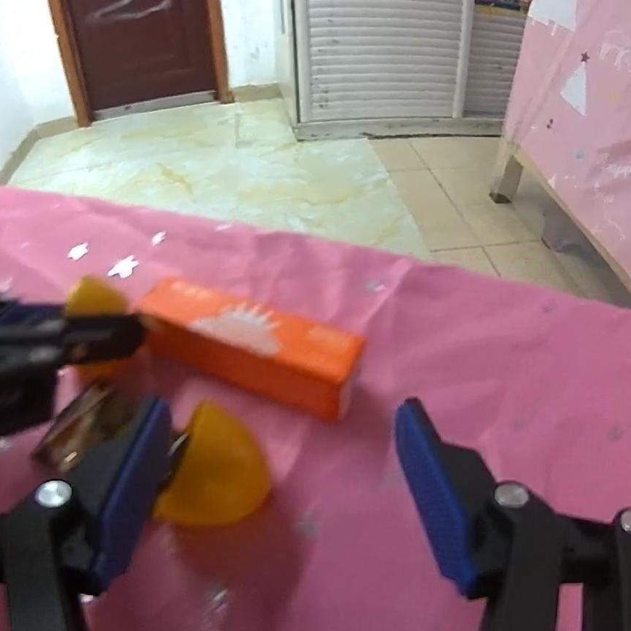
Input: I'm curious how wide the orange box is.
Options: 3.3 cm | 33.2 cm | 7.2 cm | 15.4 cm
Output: 3.3 cm
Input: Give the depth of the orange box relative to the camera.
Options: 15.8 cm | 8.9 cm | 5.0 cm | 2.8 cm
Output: 15.8 cm
